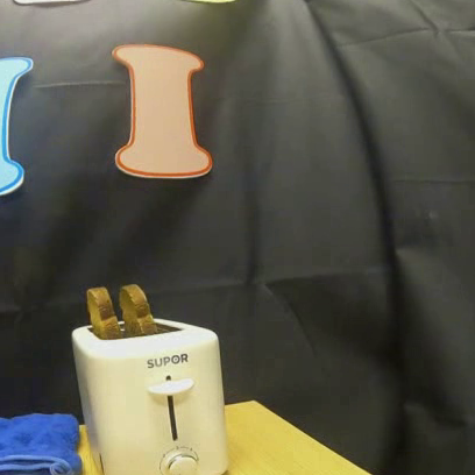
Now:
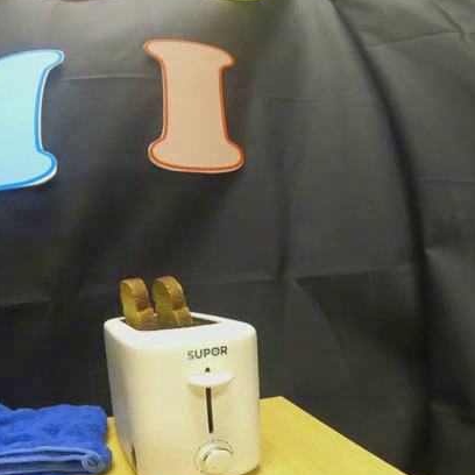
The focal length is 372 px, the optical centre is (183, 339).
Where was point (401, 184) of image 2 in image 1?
[371, 185]
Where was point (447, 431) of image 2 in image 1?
[422, 432]
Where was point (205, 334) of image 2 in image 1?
[166, 342]
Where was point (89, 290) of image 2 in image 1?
[58, 299]
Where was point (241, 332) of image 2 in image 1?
[203, 339]
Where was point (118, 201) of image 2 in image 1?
[85, 209]
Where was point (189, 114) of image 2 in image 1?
[156, 120]
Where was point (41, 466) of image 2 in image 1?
[11, 474]
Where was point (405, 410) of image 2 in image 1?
[379, 412]
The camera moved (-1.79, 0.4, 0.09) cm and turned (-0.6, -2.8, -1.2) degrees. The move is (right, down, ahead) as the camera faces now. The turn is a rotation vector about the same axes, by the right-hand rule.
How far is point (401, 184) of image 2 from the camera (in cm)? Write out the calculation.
Match in image 1: (371, 185)
Lens distortion: too large to triangulate
Depth by eye ≈ 45.2 cm
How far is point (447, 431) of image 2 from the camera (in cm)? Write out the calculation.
Match in image 1: (422, 432)
Lens distortion: too large to triangulate
Depth by eye ≈ 42.3 cm
